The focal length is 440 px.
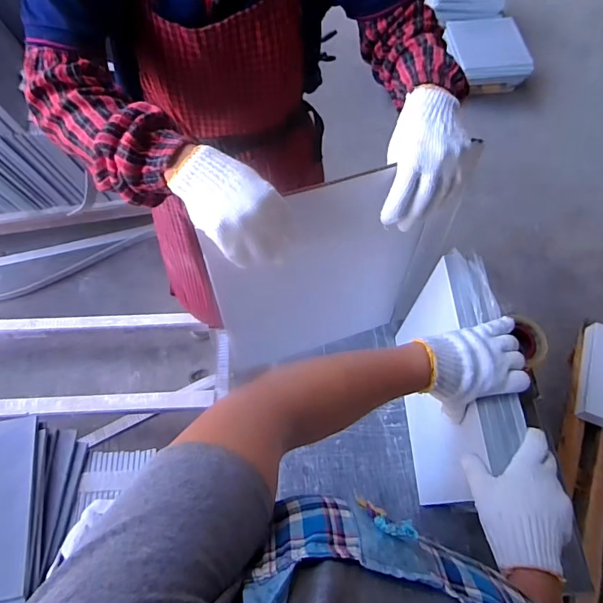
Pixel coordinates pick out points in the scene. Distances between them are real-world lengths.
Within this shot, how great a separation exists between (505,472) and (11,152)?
4.863ft

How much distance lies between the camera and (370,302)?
0.873 m

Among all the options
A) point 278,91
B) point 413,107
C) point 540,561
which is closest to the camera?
point 540,561

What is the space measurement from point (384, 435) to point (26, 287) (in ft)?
4.765

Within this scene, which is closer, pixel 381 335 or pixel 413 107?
pixel 413 107

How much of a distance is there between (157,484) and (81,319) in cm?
133.1

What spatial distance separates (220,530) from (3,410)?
1.287 m

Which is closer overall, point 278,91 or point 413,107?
point 413,107

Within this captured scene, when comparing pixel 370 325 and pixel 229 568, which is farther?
pixel 370 325

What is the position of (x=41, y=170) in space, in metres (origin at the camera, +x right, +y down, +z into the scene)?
(-0.811, -0.407, 1.381)

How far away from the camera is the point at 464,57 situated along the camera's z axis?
6.842ft

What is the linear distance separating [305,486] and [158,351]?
91.8 centimetres

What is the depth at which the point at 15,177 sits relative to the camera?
1.363 m

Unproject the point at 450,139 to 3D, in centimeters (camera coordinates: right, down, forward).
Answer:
(16.8, -18.3, 49.7)

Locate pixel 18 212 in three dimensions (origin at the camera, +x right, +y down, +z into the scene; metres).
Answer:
(-0.931, -0.291, 1.454)

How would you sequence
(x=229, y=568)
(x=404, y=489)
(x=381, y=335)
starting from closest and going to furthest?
(x=229, y=568) < (x=404, y=489) < (x=381, y=335)

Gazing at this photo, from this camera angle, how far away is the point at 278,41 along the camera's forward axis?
1.994 ft

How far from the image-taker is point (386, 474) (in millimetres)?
771

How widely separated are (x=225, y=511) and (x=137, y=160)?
35.7 cm

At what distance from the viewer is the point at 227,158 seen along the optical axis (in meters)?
0.460

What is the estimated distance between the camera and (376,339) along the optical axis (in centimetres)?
87.9

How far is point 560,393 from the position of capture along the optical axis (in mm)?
1473

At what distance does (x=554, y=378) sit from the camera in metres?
1.519
